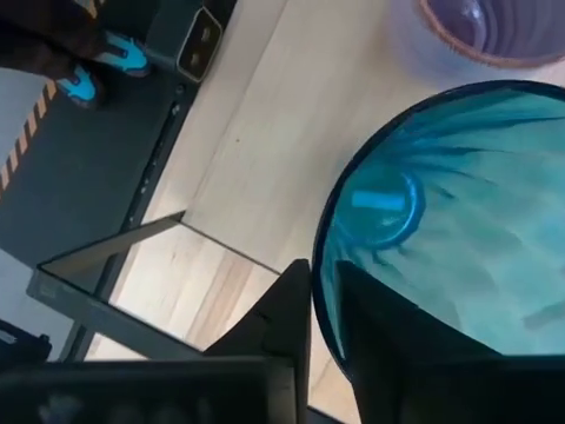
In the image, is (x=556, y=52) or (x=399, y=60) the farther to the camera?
(x=399, y=60)

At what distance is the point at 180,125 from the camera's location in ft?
0.98

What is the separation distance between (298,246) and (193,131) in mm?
125

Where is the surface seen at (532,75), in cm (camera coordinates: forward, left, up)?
(25.1, -16.9, 9.2)

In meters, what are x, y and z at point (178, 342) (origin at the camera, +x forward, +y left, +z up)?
(0.127, 0.034, -0.043)

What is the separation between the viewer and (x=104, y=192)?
12.49 inches

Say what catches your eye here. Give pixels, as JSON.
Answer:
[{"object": "teal tumbler", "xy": [503, 217]}]

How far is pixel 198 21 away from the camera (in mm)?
241

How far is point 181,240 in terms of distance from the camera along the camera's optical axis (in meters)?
0.31

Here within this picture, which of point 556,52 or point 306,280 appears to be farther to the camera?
point 556,52

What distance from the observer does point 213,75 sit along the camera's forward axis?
29.3cm

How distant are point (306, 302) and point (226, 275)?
0.24 metres

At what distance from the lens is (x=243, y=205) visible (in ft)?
0.84

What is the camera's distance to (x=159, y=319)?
0.32 m

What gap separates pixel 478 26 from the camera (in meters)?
0.23

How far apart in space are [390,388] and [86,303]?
10.2cm

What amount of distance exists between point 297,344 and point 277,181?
0.20 m

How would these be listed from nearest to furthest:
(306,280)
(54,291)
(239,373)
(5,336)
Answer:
1. (239,373)
2. (306,280)
3. (54,291)
4. (5,336)
